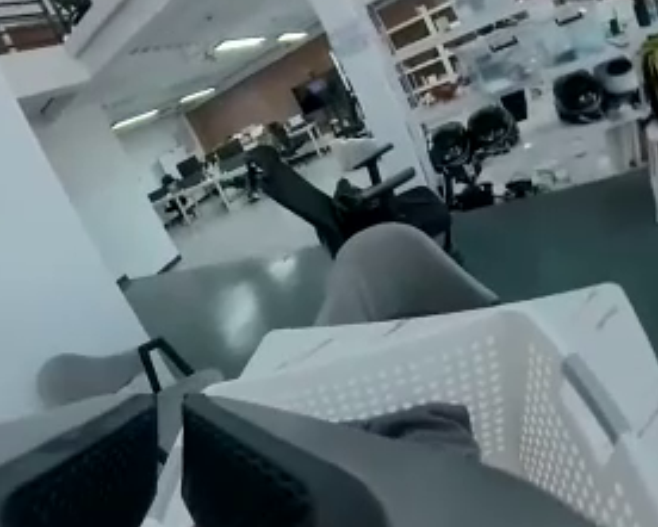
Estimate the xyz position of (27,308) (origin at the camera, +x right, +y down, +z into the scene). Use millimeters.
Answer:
(-1002, 191, 943)

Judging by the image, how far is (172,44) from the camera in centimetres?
390.1

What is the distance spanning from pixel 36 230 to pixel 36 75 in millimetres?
2623

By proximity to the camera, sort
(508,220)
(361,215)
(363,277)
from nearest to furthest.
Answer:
(363,277), (361,215), (508,220)

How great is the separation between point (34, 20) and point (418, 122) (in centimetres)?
407.1

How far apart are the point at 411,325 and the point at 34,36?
4.57 meters

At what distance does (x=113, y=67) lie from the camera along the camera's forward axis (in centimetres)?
304.7

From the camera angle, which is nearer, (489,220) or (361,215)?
(361,215)

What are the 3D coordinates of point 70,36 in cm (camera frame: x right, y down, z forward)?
(-240.1, -232.0, 252.5)

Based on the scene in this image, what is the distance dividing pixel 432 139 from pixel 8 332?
2.79 meters

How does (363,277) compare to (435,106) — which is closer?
(363,277)

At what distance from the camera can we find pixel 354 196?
1895mm

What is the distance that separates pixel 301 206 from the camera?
68.81 inches

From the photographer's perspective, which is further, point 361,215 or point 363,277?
point 361,215

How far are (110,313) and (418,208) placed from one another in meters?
1.53

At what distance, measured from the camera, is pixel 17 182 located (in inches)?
38.46

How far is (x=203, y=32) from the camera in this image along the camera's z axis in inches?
160.30

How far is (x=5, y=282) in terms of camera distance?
0.88 metres

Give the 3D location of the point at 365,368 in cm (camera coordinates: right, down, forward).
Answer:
(4.1, 10.7, 38.9)

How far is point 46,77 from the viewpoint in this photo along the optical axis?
2403 millimetres

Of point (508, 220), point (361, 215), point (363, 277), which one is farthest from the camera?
point (508, 220)

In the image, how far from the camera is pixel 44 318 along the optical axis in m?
1.00

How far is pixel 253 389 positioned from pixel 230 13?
16.118ft
